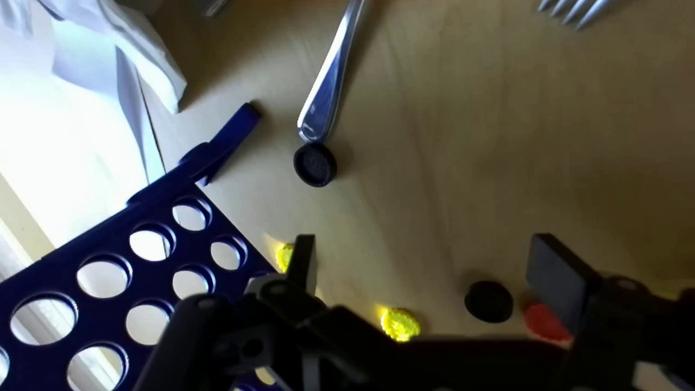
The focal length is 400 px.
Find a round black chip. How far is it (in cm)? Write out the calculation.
Position in the image: (315, 164)
Endpoints: (299, 148), (331, 180)
Apparent size = √((331 - 299)² + (180 - 148)²) = 45 px
Actual size ≈ 3.1 cm
Depth = focal length · actual size / apparent size = 400 · 3.1 / 45 = 27.6 cm
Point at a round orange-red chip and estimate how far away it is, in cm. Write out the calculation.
Position in the image: (546, 322)
Endpoints: (527, 305), (560, 343)
Apparent size = √((560 - 527)² + (343 - 305)²) = 50 px
Actual size ≈ 3.4 cm
Depth = focal length · actual size / apparent size = 400 · 3.4 / 50 = 27.2 cm
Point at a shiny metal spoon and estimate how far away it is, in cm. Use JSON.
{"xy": [332, 84], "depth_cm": 23.8}
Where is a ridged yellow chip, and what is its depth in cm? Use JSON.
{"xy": [400, 325], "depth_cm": 32.1}
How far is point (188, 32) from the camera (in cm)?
27.6
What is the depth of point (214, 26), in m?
0.263
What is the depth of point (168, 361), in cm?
8.7
